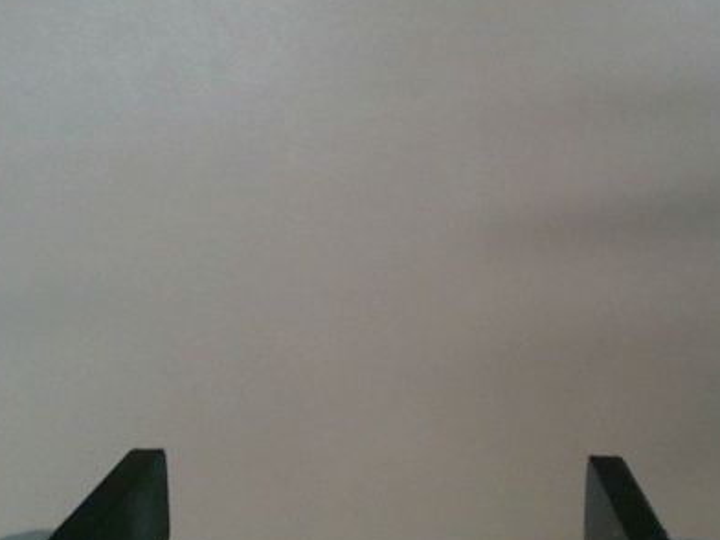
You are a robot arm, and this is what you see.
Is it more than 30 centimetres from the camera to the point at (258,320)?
yes
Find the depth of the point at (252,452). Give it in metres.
0.642 metres, roughly.
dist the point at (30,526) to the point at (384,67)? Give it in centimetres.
Around 52.0 centimetres, point to point.
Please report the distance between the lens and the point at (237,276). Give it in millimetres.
Roughly 595 millimetres.
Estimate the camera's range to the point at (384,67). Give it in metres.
Estimated at 0.534 metres.
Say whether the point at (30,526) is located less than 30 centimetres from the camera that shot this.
no
